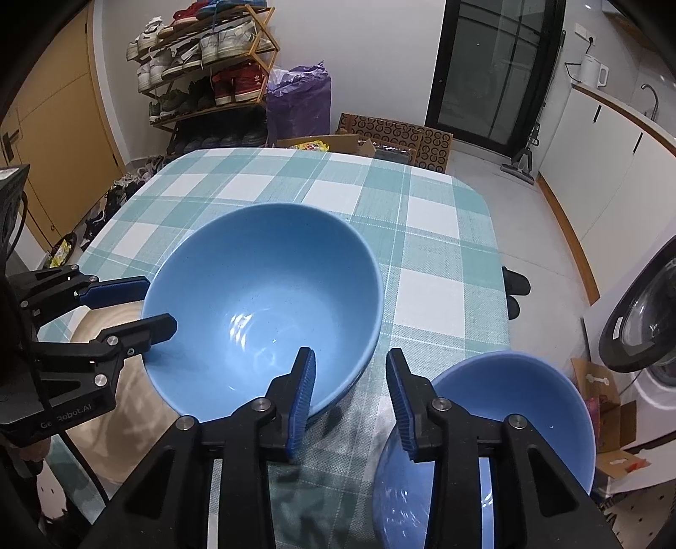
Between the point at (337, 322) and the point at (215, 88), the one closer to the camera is the point at (337, 322).
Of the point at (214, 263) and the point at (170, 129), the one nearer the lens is the point at (214, 263).
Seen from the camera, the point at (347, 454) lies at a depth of 18 centimetres.
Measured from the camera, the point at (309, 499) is 15 centimetres away.
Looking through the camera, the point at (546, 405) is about 14 centimetres away.
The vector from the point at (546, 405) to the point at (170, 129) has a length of 169 centimetres.
